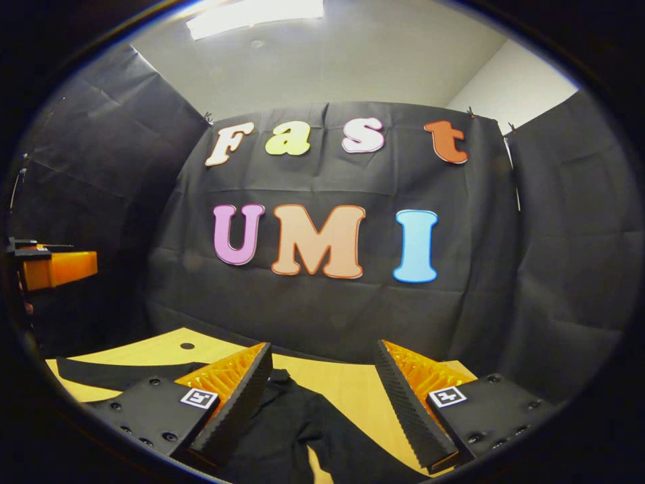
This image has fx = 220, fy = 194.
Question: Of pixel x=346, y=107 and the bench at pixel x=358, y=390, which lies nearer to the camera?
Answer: The bench at pixel x=358, y=390.

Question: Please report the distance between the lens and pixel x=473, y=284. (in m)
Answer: The depth is 0.669 meters.

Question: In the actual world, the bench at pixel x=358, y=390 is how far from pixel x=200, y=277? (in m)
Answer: About 0.860 meters apart.

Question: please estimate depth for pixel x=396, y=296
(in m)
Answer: It's 0.735 meters away.

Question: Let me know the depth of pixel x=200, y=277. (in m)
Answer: About 0.920 meters from the camera.

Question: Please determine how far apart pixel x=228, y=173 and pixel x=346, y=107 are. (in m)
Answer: My estimate is 0.713 meters.

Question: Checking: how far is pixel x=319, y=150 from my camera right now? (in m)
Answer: Approximately 0.920 meters.

